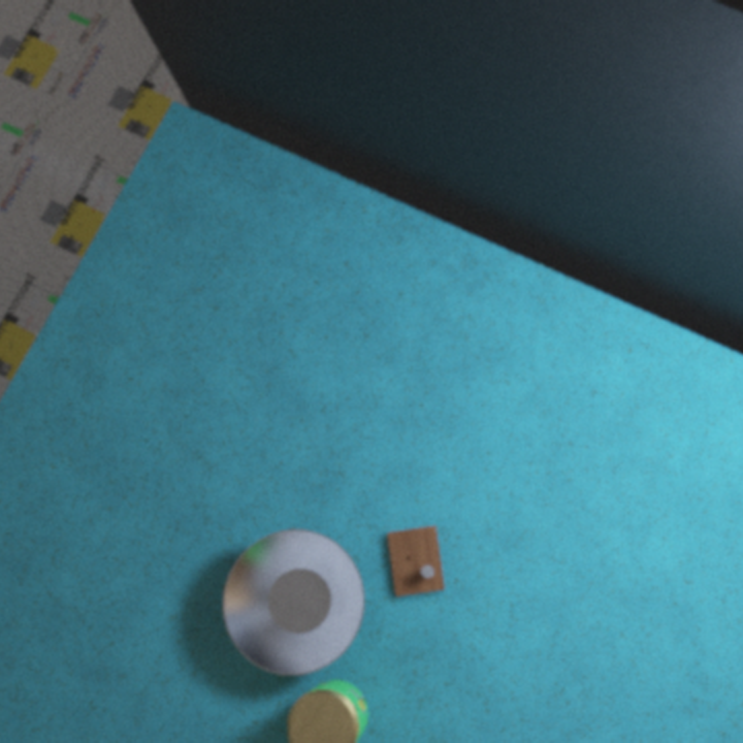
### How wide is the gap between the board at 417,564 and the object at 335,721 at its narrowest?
109mm

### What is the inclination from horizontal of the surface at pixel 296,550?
46°

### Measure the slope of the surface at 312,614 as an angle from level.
1°

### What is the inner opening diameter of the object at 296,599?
154mm

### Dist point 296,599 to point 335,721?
170mm

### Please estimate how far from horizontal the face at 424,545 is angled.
0°

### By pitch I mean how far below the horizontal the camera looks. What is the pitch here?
77°

